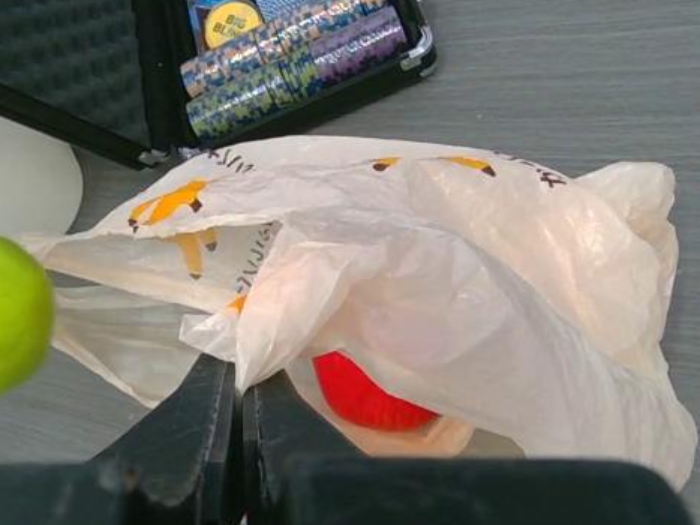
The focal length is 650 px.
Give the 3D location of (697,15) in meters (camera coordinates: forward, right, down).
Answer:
(0.457, 0.220, -0.158)

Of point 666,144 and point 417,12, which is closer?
point 666,144

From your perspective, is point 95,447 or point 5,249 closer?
point 5,249

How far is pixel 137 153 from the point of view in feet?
1.585

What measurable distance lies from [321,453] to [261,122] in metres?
0.433

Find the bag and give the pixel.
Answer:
(496, 264)

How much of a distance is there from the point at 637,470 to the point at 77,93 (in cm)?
49.4

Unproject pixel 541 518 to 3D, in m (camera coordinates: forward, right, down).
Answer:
(0.034, 0.010, 0.013)

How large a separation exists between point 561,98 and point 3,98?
0.371 metres

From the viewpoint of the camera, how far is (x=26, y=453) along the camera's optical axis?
1.553 feet

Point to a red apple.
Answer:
(369,396)

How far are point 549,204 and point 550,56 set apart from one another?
0.262 metres

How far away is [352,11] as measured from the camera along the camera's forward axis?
0.496m

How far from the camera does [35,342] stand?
271 millimetres

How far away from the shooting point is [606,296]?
249 mm

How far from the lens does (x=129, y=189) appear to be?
0.547 meters

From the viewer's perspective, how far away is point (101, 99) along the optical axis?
47.9cm

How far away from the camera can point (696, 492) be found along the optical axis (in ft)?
1.149

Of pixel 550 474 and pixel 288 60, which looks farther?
pixel 288 60
